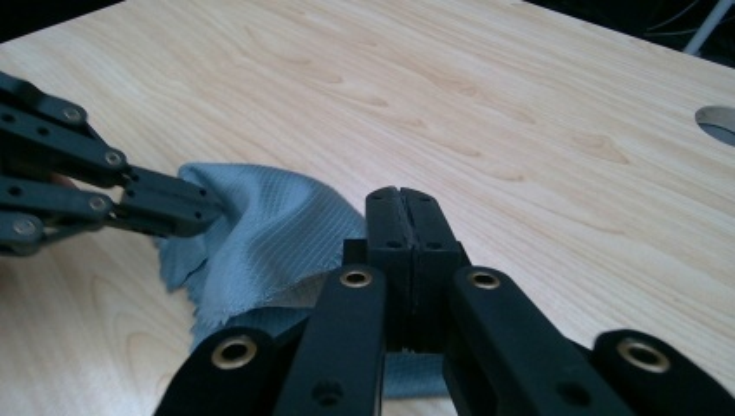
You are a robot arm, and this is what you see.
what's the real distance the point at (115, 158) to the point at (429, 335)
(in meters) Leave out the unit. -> 0.155
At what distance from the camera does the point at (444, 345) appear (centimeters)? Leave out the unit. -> 8.0
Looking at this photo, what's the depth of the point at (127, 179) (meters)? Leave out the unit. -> 0.162
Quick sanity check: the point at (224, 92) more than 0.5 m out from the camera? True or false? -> False.
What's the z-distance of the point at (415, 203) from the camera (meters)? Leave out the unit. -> 0.106
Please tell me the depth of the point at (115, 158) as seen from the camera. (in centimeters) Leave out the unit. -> 16.3
